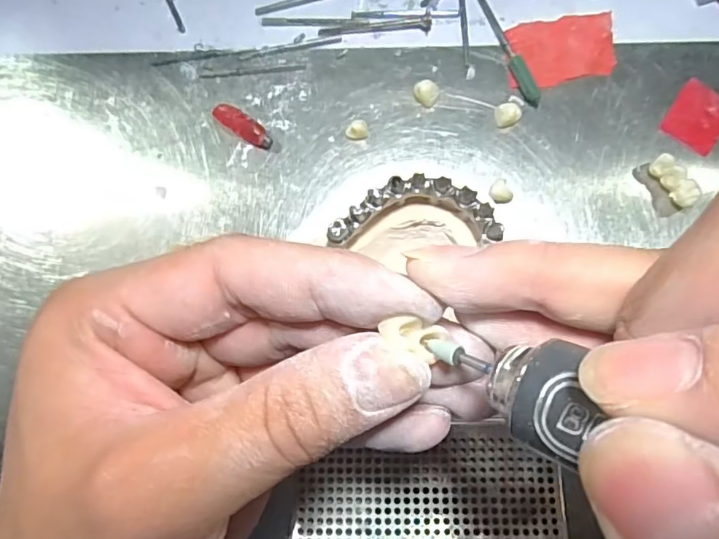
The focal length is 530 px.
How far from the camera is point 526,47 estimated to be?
221mm

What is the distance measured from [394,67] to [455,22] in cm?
3.2

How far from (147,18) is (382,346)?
199 mm

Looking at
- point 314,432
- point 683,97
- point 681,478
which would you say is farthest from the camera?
point 683,97

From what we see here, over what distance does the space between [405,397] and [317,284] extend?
0.030m

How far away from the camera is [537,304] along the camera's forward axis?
10.3 cm

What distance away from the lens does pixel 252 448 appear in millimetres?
105

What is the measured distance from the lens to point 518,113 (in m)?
0.214

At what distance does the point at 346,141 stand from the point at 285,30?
5.5cm

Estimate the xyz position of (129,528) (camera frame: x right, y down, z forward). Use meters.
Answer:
(-0.044, 0.050, 0.101)

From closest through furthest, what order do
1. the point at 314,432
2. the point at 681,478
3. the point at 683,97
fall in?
the point at 681,478 → the point at 314,432 → the point at 683,97

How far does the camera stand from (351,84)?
0.225 m

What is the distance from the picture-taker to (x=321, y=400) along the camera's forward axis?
107 mm

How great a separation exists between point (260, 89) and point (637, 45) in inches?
6.07

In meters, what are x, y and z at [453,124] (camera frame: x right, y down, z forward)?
(0.039, -0.058, 0.220)

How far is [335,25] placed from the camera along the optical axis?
0.757 feet

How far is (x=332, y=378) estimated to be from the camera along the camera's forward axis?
0.359ft

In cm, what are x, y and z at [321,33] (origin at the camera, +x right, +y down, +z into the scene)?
(-1.5, -9.8, 23.0)

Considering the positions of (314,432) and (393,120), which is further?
(393,120)

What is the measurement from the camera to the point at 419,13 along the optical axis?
0.750ft

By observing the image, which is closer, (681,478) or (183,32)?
(681,478)

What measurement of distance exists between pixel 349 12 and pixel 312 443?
0.188 meters

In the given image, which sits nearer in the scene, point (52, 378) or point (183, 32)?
point (52, 378)
